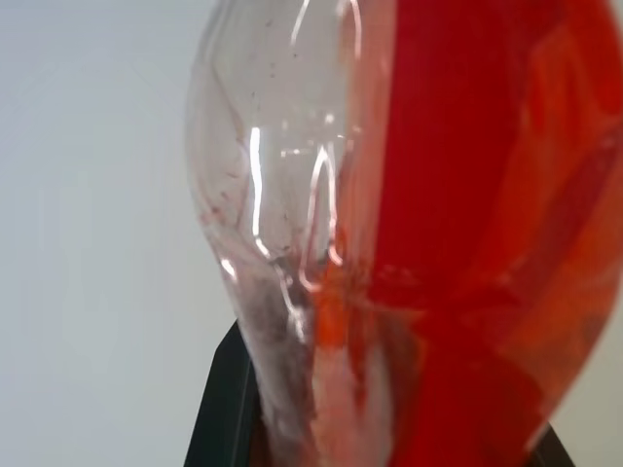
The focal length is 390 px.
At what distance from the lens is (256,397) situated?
6.5 centimetres

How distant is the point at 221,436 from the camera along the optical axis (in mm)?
58

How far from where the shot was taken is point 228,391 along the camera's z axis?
0.065 metres
